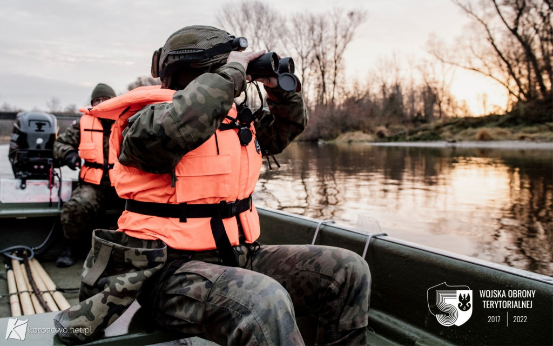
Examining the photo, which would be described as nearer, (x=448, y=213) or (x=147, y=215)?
(x=147, y=215)

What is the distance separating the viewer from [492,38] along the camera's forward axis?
88.8 feet

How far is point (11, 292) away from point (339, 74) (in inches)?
1392

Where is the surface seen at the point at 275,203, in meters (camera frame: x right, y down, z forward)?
(-0.02, 0.57, 8.41)

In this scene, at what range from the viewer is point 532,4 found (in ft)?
80.0

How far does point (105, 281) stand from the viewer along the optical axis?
61.2 inches

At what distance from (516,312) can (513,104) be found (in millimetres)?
28773

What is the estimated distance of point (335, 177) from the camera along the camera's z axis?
38.9ft

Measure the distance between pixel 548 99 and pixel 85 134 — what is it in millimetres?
26211

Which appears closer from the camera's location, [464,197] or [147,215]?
[147,215]

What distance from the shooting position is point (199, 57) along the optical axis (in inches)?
67.8

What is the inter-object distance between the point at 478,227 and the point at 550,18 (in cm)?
2342

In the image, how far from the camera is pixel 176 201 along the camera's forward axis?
1.61m

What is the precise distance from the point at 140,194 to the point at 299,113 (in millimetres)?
815

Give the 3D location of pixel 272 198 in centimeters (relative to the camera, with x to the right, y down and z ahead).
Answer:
(-7, 51, 895)

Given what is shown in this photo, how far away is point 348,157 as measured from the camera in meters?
19.1

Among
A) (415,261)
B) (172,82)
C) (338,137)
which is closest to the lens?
(172,82)

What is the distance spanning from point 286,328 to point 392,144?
2887 cm

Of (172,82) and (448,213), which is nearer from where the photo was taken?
(172,82)

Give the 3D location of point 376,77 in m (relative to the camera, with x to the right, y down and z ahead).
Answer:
(8.48, -8.11, 38.44)

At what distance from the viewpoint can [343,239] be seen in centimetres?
256

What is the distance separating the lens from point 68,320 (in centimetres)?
152

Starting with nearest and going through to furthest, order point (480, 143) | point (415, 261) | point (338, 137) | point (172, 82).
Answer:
1. point (172, 82)
2. point (415, 261)
3. point (480, 143)
4. point (338, 137)
